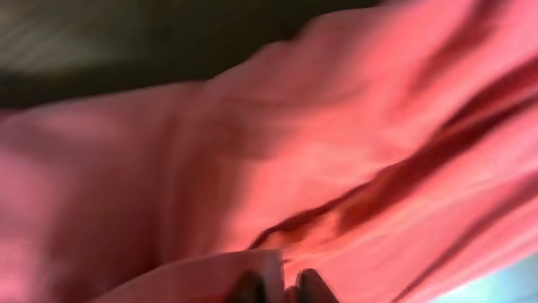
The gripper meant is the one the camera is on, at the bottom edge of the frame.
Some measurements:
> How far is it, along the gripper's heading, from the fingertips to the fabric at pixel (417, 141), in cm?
The fabric at pixel (417, 141): 7.9 cm.
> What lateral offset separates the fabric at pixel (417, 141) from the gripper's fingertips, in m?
0.061 m right or so.
